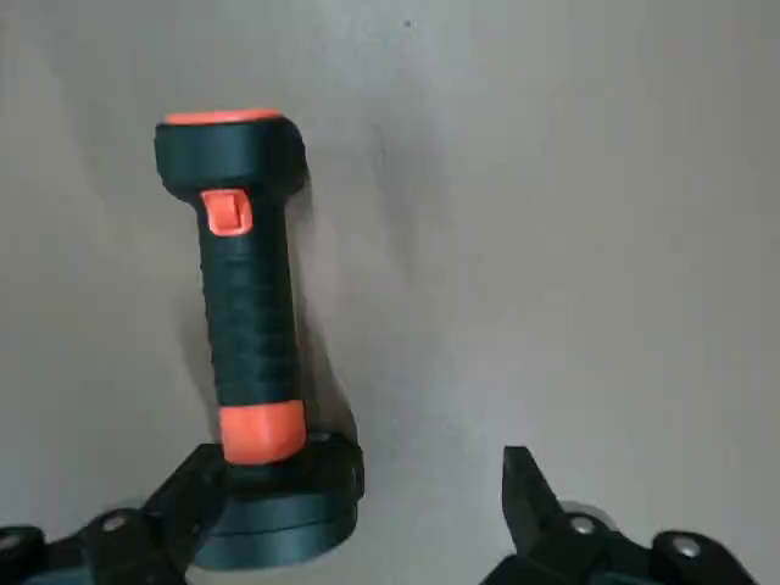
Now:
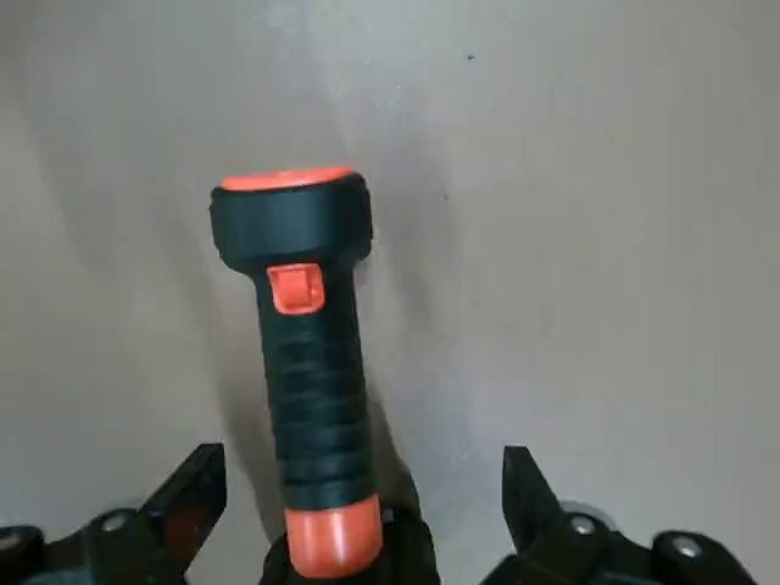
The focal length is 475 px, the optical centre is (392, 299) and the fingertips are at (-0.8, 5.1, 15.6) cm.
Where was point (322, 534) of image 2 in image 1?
[247, 427]
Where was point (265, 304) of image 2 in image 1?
[203, 226]
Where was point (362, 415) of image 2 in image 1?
[286, 328]
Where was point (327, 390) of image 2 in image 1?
[254, 303]
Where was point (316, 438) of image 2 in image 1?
[243, 343]
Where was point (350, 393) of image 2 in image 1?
[275, 307]
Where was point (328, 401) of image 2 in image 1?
[254, 312]
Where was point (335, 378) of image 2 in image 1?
[262, 292]
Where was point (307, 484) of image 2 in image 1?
[235, 383]
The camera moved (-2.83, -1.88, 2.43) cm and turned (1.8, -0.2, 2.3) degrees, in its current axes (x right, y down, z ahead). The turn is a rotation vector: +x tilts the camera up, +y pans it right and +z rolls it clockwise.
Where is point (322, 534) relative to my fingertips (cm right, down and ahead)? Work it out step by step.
Match in image 1: (247, 427)
Lens distortion: small
Corrected for the turn = (247, 427) rotated by (-1.8, 0.2, -2.3) degrees = (253, 449)
Parallax in y = 449 - 534 = -85 px
Pixels from centre = 449 - 299 = 150 px
Depth = (focal length * move down - pixels from centre * move ahead) / parallax = (475 * (-1.88) - 150 * 2.43) / (-85) = (-893 - 364.5) / (-85) = -1257.5 / (-85) = 14.8 cm
Right of the camera = (x - centre x) * depth / focal length = (322 - 392) * 14.8 / 475 = -2.2 cm
Down from the camera = (y - centre y) * depth / focal length = (534 - 299) * 14.8 / 475 = 7.3 cm
From the fingertips = (right, down, depth) - fingertips = (-2.2, 7.3, 14.8) - (-0.8, 5.1, 15.6) = (-1.4, 2.2, -0.8) cm
Between the fingers? no
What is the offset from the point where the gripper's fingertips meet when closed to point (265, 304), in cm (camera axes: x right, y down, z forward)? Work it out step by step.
Match in image 1: (203, 226)
Lens distortion: small
Corrected for the turn = (203, 226) rotated by (-1.8, 0.2, -2.3) degrees = (203, 249)
Parallax in x = 203 - 265 = -62 px
Pixels from centre = 203 - 392 = -189 px
Depth = (focal length * move right - pixels from centre * move ahead) / parallax = (475 * (-2.83) - (-189) * 2.43) / (-62) = (-1344.25 - (-459.27)) / (-62) = -884.98 / (-62) = 14.3 cm
Right of the camera = (x - centre x) * depth / focal length = (265 - 392) * 14.3 / 475 = -3.8 cm
Down from the camera = (y - centre y) * depth / focal length = (304 - 299) * 14.3 / 475 = 0.2 cm
From the fingertips = (right, down, depth) - fingertips = (-3.8, 0.2, 14.3) - (-0.8, 5.1, 15.6) = (-3.0, -4.9, -1.3) cm
Between the fingers? no
